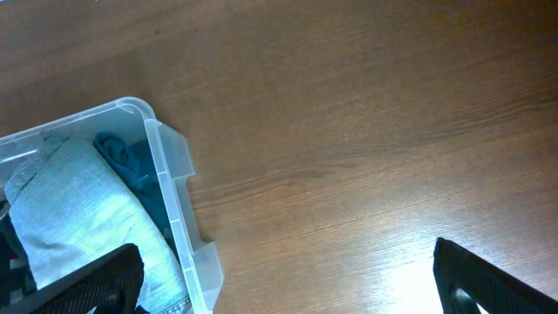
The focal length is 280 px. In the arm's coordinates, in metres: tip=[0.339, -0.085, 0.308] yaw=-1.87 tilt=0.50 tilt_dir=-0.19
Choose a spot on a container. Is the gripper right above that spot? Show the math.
Container: pixel (123, 117)
Where the gripper would land: (290, 195)
Gap right in the picture ≈ -0.189 m
Gap up in the picture ≈ 0.093 m
Picture right, in the arm's axes = (cos(yaw), sin(yaw)) = (cos(-1.87), sin(-1.87)) = (-0.295, -0.956)
Picture up, in the arm's axes = (-sin(yaw), cos(yaw)) = (0.956, -0.295)
Move = gap right * picture right + gap up * picture up = -0.189 * (-0.295, -0.956) + 0.093 * (0.956, -0.295) = (0.145, 0.153) m
New position = tip + move = (0.339, -0.085) + (0.145, 0.153) = (0.484, 0.068) m
Distance to move = sqrt(0.145^2 + 0.153^2) = 0.211 m
Lined up (within 0.02 m)? 0.211 >= 0.02, so no
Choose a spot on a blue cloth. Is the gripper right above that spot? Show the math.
Blue cloth: pixel (128, 160)
Where the gripper would land: (290, 195)
Gap right in the picture ≈ -0.197 m
Gap up in the picture ≈ 0.046 m
Picture right, in the arm's axes = (cos(yaw), sin(yaw)) = (cos(-1.87), sin(-1.87)) = (-0.295, -0.956)
Picture up, in the arm's axes = (-sin(yaw), cos(yaw)) = (0.956, -0.295)
Move = gap right * picture right + gap up * picture up = -0.197 * (-0.295, -0.956) + 0.046 * (0.956, -0.295) = (0.102, 0.175) m
New position = tip + move = (0.339, -0.085) + (0.102, 0.175) = (0.441, 0.090) m
Distance to move = sqrt(0.102^2 + 0.175^2) = 0.203 m
Lined up (within 0.02 m)? 0.203 >= 0.02, so no
